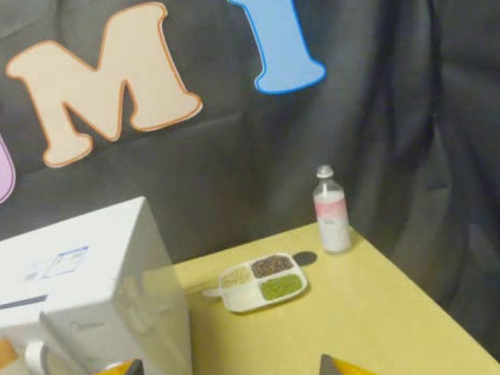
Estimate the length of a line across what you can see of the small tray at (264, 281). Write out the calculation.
Actual size ≈ 18.0 cm
Opposite edges: (209, 295), (302, 271)
Apparent size = √((302 - 209)² + (295 - 271)²) = 96 px
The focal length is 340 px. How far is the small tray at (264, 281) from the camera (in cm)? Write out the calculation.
Distance from the camera = focal length · actual size / apparent size = 340 · 18.0 / 96 = 63.8 cm
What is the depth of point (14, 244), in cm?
48.9
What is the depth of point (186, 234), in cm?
77.6
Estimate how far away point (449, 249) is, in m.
0.797
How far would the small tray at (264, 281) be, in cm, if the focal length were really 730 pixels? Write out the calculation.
Distance from the camera = focal length · actual size / apparent size = 730 · 18.0 / 96 = 136.9 cm
